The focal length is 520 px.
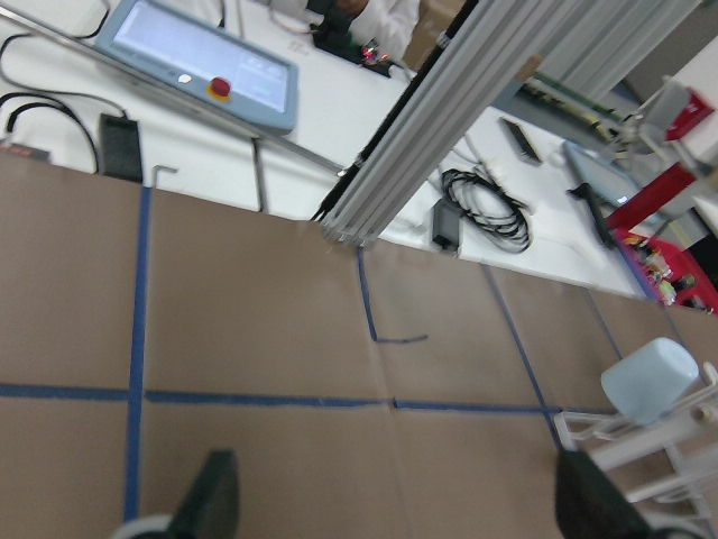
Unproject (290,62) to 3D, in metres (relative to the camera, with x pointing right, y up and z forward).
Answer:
(-0.129, 0.377, 0.936)

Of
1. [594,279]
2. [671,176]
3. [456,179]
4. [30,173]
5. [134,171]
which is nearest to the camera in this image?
[30,173]

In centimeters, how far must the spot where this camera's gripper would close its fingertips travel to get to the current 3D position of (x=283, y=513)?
30.4

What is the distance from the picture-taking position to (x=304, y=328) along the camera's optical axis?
540 millimetres

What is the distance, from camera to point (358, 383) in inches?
21.05

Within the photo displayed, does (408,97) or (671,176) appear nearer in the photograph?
(408,97)

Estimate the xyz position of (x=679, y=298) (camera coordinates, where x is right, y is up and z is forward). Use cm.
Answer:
(75.7, -6.3, 123.8)

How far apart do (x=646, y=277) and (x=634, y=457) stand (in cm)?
74.5

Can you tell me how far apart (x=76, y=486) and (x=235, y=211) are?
317mm

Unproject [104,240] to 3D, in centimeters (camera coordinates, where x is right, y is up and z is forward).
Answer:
(-23.6, 2.8, 47.8)

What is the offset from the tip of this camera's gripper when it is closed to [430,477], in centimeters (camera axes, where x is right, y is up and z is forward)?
(5.5, -14.6, 35.3)

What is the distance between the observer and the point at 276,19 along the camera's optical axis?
1.093m

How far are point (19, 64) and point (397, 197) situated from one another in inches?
19.67

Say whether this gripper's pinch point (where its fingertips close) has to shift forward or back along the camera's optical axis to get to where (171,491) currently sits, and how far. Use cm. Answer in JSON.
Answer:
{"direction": "forward", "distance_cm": 22.6}

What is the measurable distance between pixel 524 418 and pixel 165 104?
2.106 ft

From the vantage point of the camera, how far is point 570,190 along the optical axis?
4.421 ft

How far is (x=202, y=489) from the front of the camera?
0.399 ft

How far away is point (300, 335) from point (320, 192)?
33.5cm

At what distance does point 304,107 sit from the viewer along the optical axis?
93.5cm

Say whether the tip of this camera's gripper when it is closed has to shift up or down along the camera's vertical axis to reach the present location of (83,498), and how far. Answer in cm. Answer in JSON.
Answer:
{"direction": "down", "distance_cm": 9.8}

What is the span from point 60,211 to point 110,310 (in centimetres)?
11.0

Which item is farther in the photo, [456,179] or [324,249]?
[456,179]

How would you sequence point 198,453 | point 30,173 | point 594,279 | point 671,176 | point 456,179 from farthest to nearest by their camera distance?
1. point 671,176
2. point 594,279
3. point 456,179
4. point 30,173
5. point 198,453

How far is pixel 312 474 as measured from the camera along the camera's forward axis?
0.452 metres

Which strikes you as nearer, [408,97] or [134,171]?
[408,97]

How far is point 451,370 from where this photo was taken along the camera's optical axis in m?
0.618

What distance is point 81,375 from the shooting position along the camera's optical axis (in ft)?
1.316
